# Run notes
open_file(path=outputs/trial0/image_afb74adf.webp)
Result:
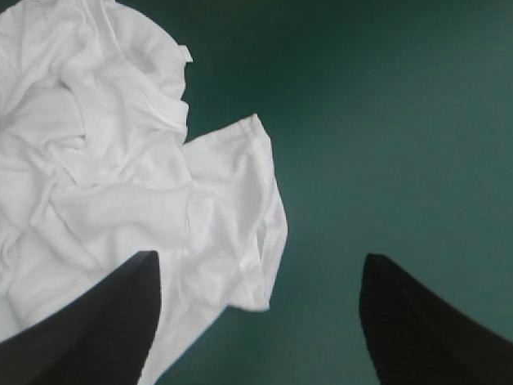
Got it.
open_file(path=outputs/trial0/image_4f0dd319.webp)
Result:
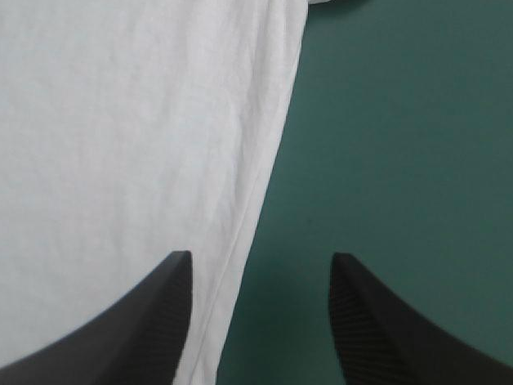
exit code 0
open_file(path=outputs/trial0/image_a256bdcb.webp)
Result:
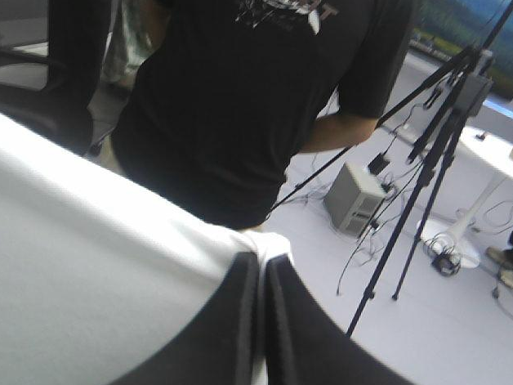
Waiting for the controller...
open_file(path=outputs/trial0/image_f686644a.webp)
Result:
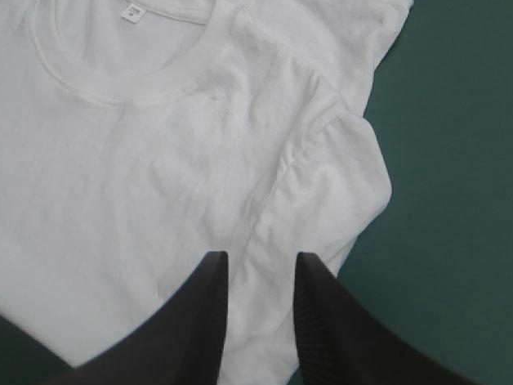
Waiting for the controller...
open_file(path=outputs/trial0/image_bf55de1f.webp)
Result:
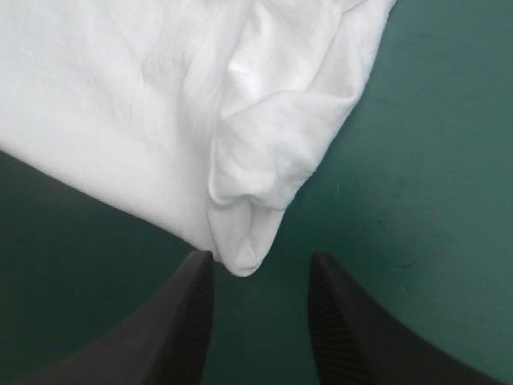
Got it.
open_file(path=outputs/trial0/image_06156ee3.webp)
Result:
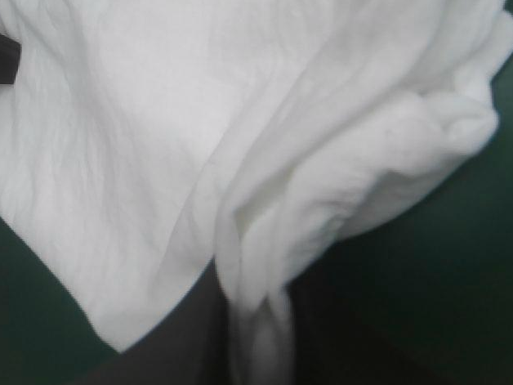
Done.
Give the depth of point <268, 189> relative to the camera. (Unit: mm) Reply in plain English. The estimated depth of point <268, 189> from the camera is 102 millimetres.
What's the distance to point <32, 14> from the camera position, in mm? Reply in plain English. Relative to the camera, point <32, 14> sits at a depth of 192 millimetres.
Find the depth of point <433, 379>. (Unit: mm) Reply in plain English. Point <433, 379> has a depth from the camera of 64 millimetres.
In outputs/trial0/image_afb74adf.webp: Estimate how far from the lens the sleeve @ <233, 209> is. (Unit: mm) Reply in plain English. Relative to the camera, the sleeve @ <233, 209> sits at a depth of 338 millimetres.
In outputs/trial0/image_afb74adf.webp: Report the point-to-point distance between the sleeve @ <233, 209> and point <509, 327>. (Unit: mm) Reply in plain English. In the real scene, the sleeve @ <233, 209> and point <509, 327> are separated by 247 millimetres, point to point.
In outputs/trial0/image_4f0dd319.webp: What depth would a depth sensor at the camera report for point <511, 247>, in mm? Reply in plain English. In camera coordinates, point <511, 247> has a depth of 268 millimetres.
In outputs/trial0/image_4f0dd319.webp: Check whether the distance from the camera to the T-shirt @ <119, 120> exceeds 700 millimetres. Nope
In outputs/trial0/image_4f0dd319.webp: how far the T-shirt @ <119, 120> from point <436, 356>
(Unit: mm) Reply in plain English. The distance from the T-shirt @ <119, 120> to point <436, 356> is 260 millimetres.
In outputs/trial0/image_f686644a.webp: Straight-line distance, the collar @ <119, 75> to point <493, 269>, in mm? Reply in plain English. In the real scene, the collar @ <119, 75> and point <493, 269> are separated by 290 millimetres, point to point.
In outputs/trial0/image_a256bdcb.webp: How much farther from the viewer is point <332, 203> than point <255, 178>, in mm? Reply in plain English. Measured from the camera, point <332, 203> sits behind point <255, 178> by 1542 millimetres.
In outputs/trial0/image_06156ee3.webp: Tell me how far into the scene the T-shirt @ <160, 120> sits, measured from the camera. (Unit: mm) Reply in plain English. Measured from the camera, the T-shirt @ <160, 120> is 140 millimetres away.
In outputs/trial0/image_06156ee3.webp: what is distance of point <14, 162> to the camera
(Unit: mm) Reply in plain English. Point <14, 162> has a depth from the camera of 218 millimetres.
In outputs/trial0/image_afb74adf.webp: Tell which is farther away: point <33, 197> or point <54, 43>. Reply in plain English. Of point <33, 197> and point <54, 43>, the camera is farther from point <54, 43>.
